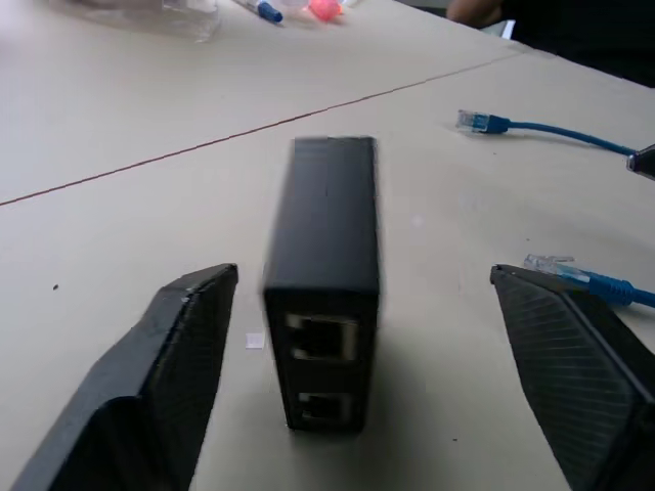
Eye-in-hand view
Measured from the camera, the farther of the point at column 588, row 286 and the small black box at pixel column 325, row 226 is the point at column 588, row 286.
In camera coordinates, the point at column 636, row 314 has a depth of 16.4 centimetres.
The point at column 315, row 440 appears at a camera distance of 10.8 centimetres.
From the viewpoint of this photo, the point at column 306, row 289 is 7.2 centimetres away.
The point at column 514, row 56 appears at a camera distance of 50.5 centimetres.
